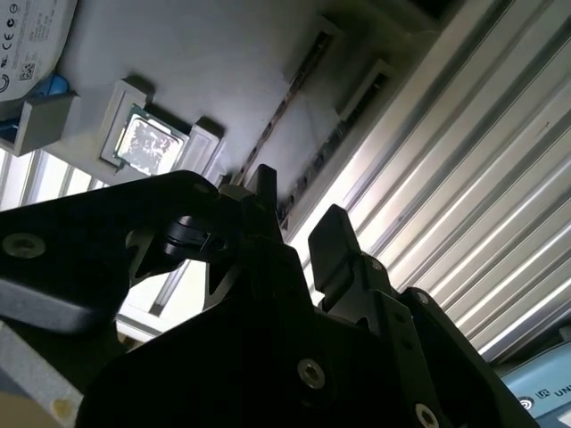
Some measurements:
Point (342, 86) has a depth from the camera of 20.1 cm.
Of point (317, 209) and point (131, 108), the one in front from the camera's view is point (131, 108).
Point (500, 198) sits 23.8 cm from the camera.
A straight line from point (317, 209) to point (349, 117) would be 7.4 cm long.
